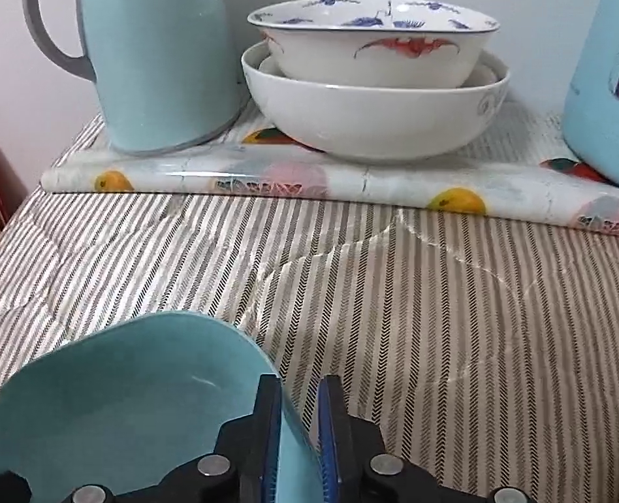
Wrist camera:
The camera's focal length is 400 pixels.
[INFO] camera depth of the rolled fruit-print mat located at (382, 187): 10 in
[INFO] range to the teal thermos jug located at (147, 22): 10 in
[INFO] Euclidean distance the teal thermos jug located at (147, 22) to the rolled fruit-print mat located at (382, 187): 8 in
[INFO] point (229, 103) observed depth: 13 in
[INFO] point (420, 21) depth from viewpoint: 12 in
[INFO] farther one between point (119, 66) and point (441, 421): Point (119, 66)
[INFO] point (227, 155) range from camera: 11 in
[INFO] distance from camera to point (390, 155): 10 in
